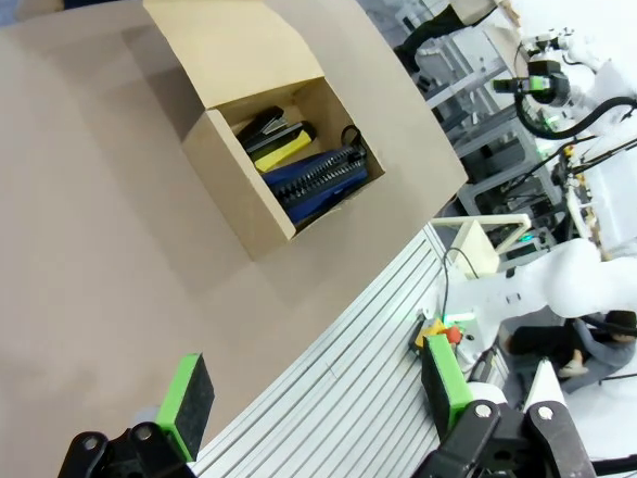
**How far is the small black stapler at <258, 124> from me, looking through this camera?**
It's about 56.0 cm away.

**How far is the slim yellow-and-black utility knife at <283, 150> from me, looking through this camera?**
It's about 58.4 cm away.

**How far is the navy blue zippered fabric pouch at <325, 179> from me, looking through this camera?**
It's about 49.7 cm away.

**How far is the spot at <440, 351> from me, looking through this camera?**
It's about 13.6 cm away.

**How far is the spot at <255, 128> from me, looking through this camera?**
It's about 55.7 cm away.

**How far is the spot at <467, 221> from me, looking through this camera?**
It's about 140.0 cm away.

